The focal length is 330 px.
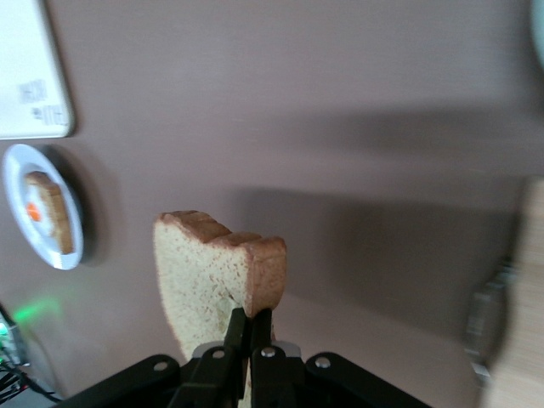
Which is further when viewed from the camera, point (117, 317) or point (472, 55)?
point (117, 317)

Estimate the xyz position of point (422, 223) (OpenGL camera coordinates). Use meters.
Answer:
(0.118, -0.014, -0.260)

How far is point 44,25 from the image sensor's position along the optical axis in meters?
0.433

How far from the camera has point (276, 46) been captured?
0.914ft

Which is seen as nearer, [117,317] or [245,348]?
[245,348]

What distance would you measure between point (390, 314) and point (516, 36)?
0.752 feet

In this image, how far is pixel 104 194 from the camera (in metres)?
0.490

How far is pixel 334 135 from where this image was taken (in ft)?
0.906

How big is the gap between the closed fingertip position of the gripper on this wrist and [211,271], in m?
0.035

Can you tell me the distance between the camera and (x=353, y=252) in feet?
0.986

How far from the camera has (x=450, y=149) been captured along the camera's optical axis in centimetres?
23.5

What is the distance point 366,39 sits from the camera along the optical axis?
241mm

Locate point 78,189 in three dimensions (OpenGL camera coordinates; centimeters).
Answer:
(-31.5, 2.5, -52.7)

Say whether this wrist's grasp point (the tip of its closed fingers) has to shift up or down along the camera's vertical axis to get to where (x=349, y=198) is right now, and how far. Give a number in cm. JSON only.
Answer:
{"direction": "up", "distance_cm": 6.6}

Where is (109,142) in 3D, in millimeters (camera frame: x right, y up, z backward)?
(-223, 85, -443)

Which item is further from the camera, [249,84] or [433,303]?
[249,84]

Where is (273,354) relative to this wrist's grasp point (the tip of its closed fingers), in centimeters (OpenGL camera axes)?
(1.1, 0.8, 4.9)

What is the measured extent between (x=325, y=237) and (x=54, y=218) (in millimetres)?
417

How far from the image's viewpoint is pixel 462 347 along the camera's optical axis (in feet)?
0.894

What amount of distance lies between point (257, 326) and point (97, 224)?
0.479 m

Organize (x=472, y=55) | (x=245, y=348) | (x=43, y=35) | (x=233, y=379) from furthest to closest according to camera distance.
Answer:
(x=43, y=35) → (x=472, y=55) → (x=245, y=348) → (x=233, y=379)

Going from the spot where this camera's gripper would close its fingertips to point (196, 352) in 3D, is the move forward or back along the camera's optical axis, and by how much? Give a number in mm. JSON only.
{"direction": "back", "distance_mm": 42}

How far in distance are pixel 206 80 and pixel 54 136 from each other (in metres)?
0.327

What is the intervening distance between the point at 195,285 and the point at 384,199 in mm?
166

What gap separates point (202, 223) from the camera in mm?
197

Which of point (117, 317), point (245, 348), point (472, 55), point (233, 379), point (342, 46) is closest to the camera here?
point (233, 379)

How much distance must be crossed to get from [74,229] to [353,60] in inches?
18.44
